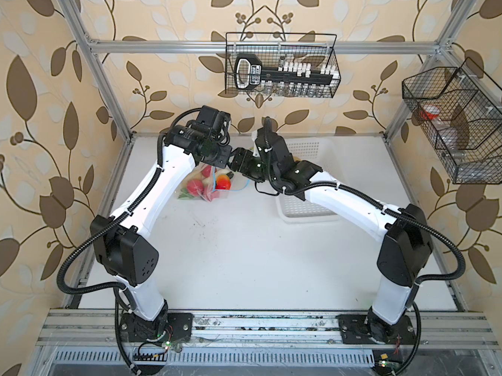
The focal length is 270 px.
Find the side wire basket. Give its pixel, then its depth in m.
(458, 114), 0.820 m
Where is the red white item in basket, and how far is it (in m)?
(429, 112), 0.819 m
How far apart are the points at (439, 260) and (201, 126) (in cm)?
91.2
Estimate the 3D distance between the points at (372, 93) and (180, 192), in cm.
84.0
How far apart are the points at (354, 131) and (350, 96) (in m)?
0.210
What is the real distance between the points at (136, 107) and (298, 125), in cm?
69.9
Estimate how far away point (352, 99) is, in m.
1.116
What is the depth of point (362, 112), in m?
1.165
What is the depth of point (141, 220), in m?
0.460
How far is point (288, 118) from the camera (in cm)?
119.4
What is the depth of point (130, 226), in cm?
45.4
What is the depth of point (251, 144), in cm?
64.2
